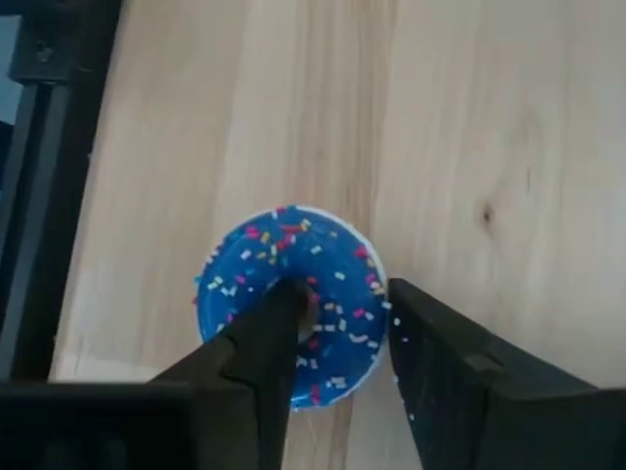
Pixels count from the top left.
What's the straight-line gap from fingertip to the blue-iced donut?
1.0 inches in a straight line.
